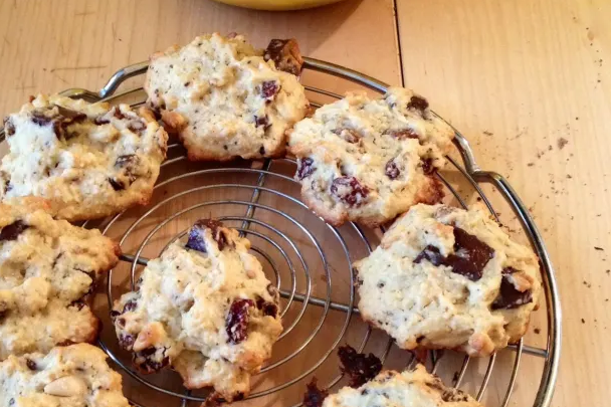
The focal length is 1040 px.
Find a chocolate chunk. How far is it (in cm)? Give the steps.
Pixel: (461, 255)
Opposite edges: (418, 255), (493, 255)
Size in the image = 493 − 418 = 75 px
Real size ≈ 3.4 cm
Distance from the camera = focal length × real size / size in the image = 1040 × 3.4 / 75 = 47.1 cm
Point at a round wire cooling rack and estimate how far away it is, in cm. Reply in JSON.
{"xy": [280, 385], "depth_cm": 47.6}
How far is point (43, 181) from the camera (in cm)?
49.0
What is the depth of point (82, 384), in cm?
44.3
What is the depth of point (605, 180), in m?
0.540
